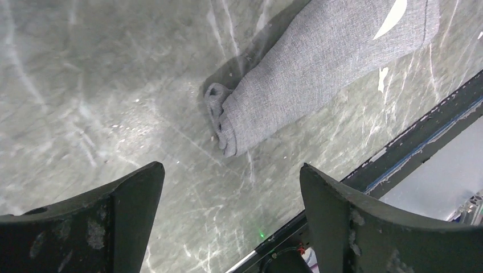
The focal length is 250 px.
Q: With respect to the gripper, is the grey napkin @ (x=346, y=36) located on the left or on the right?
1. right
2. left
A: 1. right
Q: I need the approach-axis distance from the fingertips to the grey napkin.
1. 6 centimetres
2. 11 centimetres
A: 2. 11 centimetres
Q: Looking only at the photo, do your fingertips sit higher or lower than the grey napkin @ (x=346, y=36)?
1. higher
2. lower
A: 2. lower
